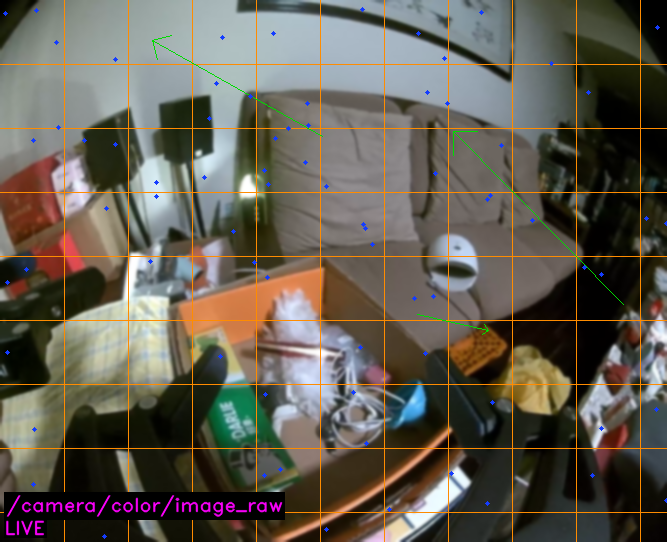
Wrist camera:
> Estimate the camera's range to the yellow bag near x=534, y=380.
The yellow bag near x=534, y=380 has a depth from the camera of 530mm.
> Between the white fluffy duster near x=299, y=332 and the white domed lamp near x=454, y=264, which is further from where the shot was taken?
Comparing the white domed lamp near x=454, y=264 with the white fluffy duster near x=299, y=332, the object at greater depth is the white domed lamp.
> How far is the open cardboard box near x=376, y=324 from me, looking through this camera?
The camera depth at the open cardboard box near x=376, y=324 is 343mm.
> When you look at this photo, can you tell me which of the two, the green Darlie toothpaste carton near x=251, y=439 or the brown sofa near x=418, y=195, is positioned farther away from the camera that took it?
In terms of distance to the camera, between the green Darlie toothpaste carton near x=251, y=439 and the brown sofa near x=418, y=195 the larger belongs to the brown sofa.
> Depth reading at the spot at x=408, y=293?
The spot at x=408, y=293 is at a depth of 720mm.
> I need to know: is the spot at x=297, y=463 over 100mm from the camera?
Yes
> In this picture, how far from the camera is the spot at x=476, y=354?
The camera is separated from the spot at x=476, y=354 by 885mm.
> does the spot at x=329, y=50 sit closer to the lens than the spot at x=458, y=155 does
Yes
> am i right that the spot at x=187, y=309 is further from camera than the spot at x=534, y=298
No
